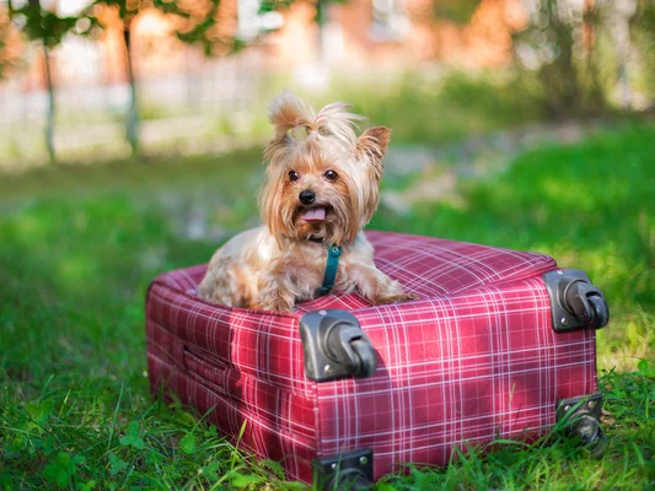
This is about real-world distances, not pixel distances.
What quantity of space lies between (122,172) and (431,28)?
330 inches

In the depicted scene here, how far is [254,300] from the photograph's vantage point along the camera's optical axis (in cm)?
309

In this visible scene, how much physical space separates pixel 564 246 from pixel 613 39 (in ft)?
24.8

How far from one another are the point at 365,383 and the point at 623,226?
3.71m

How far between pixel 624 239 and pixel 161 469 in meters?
3.65

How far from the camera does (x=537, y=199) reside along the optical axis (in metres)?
6.72

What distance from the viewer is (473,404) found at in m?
2.56

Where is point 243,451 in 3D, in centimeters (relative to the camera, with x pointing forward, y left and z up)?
(278, 31, -76)

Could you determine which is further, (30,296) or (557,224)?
(557,224)

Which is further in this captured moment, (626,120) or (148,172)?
(626,120)

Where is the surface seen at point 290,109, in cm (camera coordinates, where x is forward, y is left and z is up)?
(292, 14, 52)

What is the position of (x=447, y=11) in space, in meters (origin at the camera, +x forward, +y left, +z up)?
(13.67, -2.18, 4.24)

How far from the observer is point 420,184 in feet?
26.3

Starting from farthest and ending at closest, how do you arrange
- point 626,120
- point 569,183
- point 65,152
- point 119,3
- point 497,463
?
point 626,120 > point 65,152 > point 569,183 > point 119,3 > point 497,463

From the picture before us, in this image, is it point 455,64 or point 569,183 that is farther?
point 455,64

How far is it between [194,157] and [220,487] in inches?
248

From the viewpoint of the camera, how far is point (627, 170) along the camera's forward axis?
725cm

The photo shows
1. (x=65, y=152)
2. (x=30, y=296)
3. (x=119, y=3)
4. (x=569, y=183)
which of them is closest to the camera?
(x=30, y=296)

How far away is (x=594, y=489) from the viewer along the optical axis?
2.41m

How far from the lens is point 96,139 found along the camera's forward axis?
9.68 meters

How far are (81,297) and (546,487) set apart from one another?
346 cm

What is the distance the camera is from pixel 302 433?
240 centimetres

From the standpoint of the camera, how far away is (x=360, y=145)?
2.90 meters
